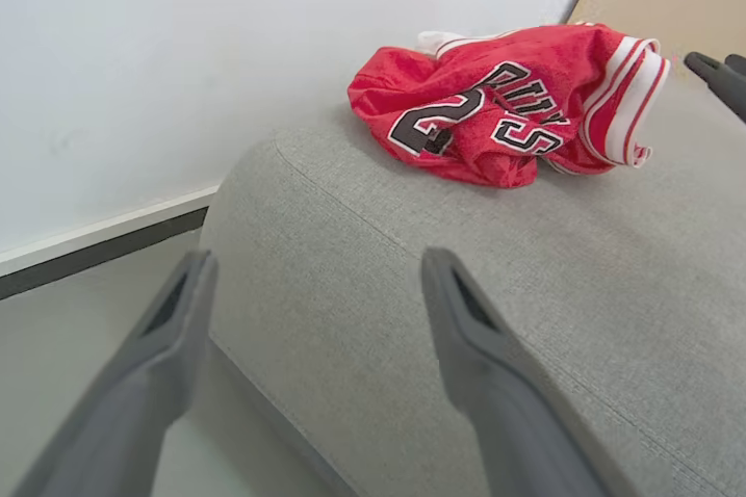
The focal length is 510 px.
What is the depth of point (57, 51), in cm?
49.8
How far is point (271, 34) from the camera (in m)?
0.696
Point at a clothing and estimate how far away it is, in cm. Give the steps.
Location: (514, 103)
Opposite edges: (357, 117), (652, 100)
Span in pixels = √((652 − 357)² + (117 − 100)²) = 295 px
Real span ≈ 21.7 cm
Depth = focal length × real span / span in pixels = 510 × 21.7 / 295 = 37.5 cm
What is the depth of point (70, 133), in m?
0.560
